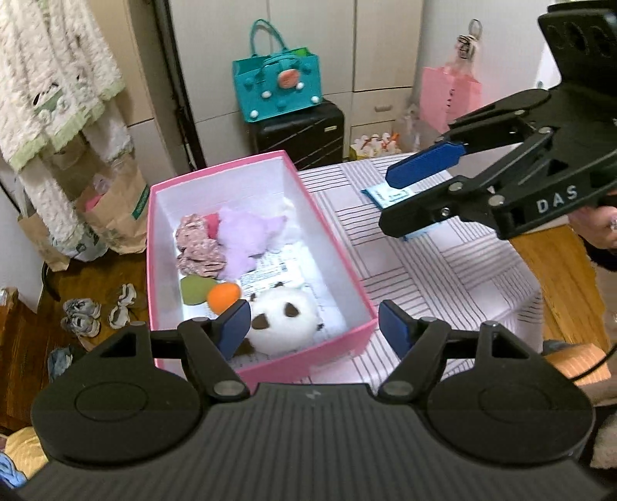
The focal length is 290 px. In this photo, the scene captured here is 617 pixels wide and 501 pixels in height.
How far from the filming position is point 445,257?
0.41 metres

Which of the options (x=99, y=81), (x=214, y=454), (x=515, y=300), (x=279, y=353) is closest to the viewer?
(x=214, y=454)

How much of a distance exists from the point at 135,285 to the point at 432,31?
1738 mm

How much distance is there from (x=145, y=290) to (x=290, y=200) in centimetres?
100.1

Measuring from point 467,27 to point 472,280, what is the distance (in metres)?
1.00

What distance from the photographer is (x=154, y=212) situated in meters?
0.35

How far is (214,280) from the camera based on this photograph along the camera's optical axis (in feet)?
1.17

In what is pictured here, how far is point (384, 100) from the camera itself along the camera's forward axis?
48.64 inches

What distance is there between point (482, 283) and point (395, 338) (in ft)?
1.10

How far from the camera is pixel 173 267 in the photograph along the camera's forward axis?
14.70 inches

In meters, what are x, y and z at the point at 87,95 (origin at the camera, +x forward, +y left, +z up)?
(0.636, 0.730, 0.465)

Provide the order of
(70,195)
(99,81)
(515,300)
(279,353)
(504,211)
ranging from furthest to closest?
(70,195) > (99,81) > (515,300) > (279,353) > (504,211)

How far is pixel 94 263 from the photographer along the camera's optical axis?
3.882 feet

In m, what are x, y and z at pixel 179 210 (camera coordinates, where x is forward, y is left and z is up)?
(0.406, 0.201, 0.041)

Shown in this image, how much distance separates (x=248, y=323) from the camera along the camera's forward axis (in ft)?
0.47

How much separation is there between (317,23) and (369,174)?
2.515 feet

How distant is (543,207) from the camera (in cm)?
8.3

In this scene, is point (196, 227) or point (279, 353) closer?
point (279, 353)

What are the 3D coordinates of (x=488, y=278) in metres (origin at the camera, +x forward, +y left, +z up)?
(0.380, -0.274, -0.064)

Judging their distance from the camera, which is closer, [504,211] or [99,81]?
[504,211]

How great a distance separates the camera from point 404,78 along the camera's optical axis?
116.7 cm

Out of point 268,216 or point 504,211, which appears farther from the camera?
point 268,216

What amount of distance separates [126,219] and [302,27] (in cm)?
97.8
